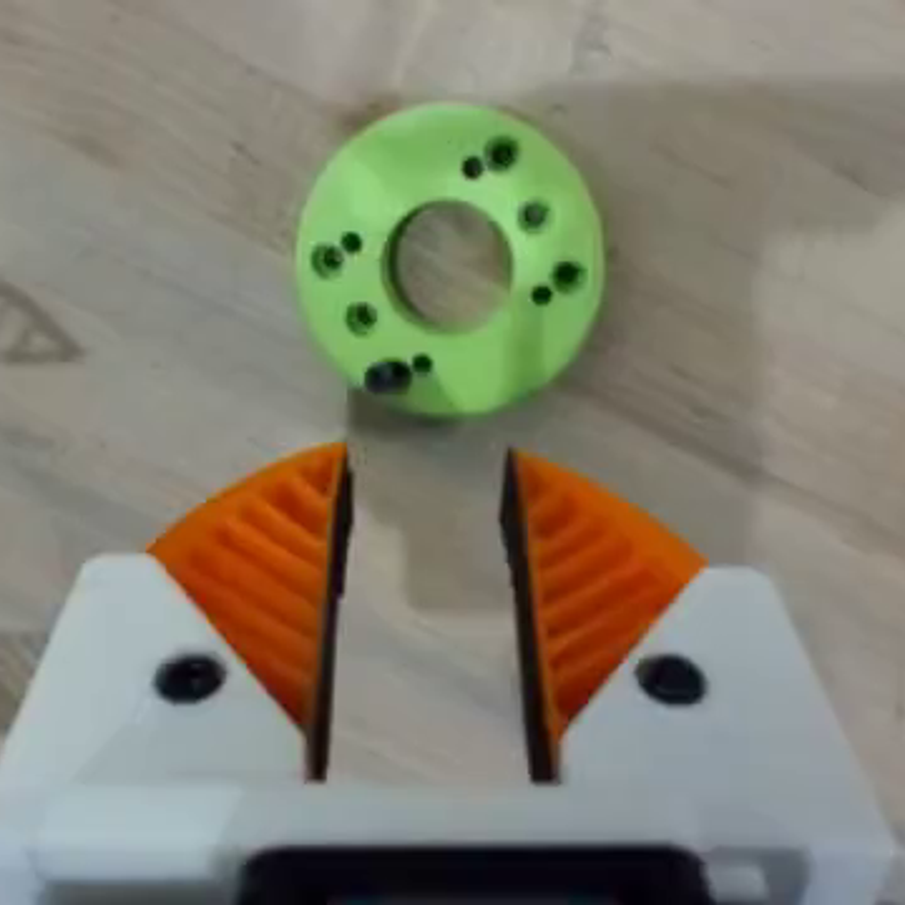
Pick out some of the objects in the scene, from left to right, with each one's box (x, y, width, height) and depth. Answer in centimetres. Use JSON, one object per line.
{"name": "black plastic part", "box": [153, 654, 73, 50], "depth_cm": 11.4}
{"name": "green round disc", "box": [297, 103, 306, 312], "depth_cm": 26.4}
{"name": "black plastic part", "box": [365, 359, 47, 36], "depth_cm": 27.8}

